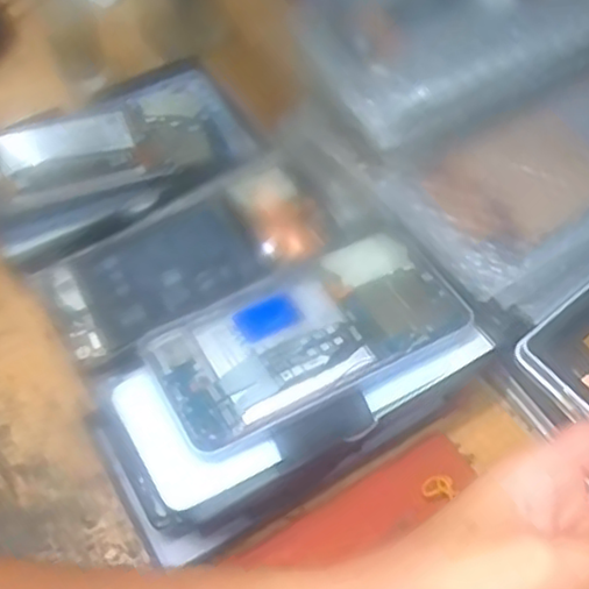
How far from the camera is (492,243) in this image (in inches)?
14.39

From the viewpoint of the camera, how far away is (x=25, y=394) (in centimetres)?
42.0

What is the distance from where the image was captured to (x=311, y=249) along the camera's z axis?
427 millimetres

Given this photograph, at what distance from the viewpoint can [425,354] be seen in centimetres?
38.8

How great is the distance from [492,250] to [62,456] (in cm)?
23.7

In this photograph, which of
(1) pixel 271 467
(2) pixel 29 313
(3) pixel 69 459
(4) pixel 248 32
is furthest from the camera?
(4) pixel 248 32

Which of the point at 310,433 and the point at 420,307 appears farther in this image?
the point at 420,307

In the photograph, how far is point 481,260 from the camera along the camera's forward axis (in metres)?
0.360

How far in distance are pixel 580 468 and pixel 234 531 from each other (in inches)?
6.29

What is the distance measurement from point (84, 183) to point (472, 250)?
236 millimetres

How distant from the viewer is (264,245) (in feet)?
1.404

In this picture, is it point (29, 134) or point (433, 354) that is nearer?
point (433, 354)

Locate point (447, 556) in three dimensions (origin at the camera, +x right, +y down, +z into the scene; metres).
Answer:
(0.050, 0.086, 0.256)

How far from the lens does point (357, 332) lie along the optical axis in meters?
0.390

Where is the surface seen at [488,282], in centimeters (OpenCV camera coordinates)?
(8.9, -0.6, 35.4)

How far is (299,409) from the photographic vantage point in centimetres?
36.6

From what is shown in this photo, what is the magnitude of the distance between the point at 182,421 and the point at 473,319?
0.155 m

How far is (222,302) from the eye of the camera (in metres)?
0.399

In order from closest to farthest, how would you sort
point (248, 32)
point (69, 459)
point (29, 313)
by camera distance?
1. point (69, 459)
2. point (29, 313)
3. point (248, 32)

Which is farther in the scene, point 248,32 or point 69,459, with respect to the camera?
point 248,32

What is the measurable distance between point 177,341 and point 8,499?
114 millimetres

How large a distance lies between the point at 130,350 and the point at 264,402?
7.8 cm

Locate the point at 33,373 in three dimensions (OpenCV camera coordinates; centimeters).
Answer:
(-14.2, 4.3, 42.4)
